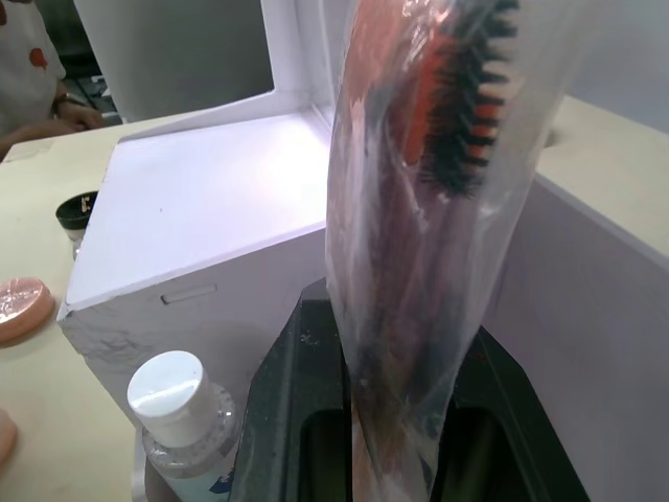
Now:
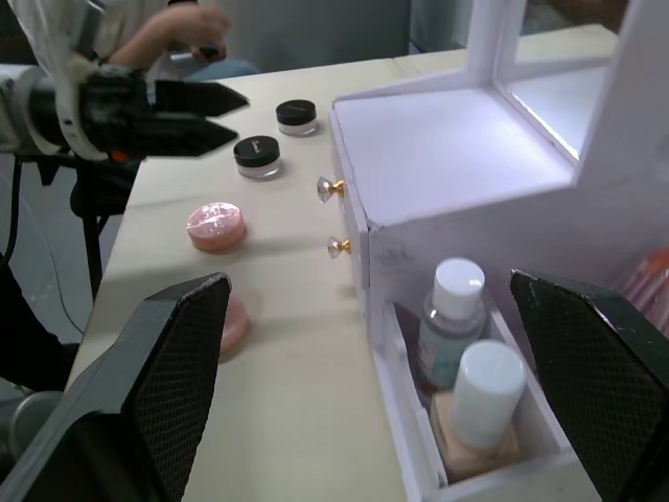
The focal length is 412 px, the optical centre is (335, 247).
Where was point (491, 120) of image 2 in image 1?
[294, 147]
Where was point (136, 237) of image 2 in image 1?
out of view
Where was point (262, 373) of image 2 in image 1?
out of view
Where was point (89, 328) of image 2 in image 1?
out of view
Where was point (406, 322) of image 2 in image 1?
hidden
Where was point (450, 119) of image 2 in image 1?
[246, 151]
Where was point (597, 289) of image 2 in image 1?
on the gripper
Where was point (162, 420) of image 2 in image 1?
on the gripper
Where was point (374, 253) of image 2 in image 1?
[86, 349]
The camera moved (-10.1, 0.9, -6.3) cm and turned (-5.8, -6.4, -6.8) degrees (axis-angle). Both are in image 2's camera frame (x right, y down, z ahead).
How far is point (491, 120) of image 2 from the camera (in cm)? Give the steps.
Same point in image 1: (294, 147)
Lens distortion: small
Corrected for the turn = (294, 147) rotated by (5.8, 6.4, 6.8) degrees = (355, 100)
Disparity in x = 355 − 491 = -136 px
Pixels from centre = 355 − 335 = 20 px
Depth = (focal length × move right − pixels from centre × move ahead) / disparity = (412 × (-10.1) − 20 × (-6.3)) / (-136) = (-4161.2 − (-126)) / (-136) = -4035.2 / (-136) = 29.7 cm
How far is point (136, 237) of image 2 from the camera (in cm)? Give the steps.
Same point in image 1: out of view, so can't triangulate
Estimated depth ≈ 41.7 cm
